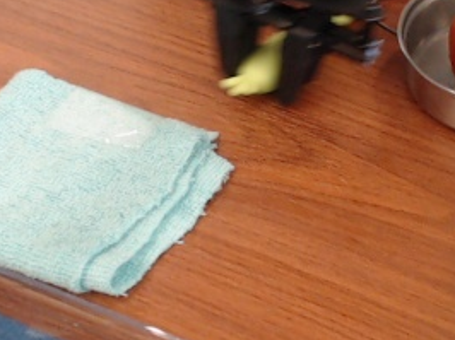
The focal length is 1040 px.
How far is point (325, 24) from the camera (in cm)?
47.6
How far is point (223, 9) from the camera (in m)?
0.485
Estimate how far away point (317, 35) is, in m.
0.472
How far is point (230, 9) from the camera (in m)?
0.483
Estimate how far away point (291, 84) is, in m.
0.498
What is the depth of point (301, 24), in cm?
47.5
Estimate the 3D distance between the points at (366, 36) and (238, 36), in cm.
6.7
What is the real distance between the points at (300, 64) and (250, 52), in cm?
5.1
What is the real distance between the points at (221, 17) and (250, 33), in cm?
3.2
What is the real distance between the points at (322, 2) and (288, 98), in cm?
6.0
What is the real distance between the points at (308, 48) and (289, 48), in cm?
1.0
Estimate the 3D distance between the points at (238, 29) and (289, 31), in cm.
3.1
